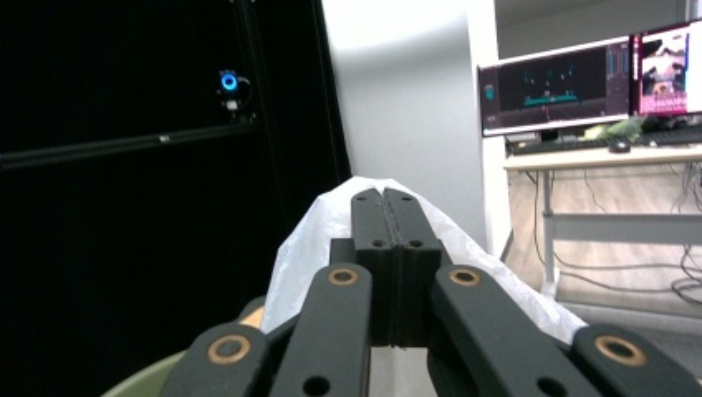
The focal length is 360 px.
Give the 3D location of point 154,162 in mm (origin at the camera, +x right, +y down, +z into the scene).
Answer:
(-749, -134, 1376)

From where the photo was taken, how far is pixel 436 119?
180.2 cm

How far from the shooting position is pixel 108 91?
1.176 metres

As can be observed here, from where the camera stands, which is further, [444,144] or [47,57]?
[444,144]

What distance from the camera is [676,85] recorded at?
4.679 feet

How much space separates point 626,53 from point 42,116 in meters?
2.124

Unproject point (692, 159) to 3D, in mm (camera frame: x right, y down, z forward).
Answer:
(1088, -121, 1136)

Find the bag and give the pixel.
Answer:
(305, 248)

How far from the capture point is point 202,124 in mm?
1479

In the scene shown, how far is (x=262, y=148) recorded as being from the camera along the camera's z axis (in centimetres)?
165.4

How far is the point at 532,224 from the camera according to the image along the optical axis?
8.766 feet

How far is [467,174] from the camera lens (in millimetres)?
1808

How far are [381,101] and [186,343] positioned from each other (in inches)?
57.95

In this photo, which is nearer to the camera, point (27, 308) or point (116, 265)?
point (27, 308)

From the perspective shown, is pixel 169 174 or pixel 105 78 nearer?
pixel 105 78

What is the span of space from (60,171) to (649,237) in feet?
7.553

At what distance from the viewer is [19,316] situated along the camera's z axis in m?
1.060

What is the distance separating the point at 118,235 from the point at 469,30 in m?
1.675
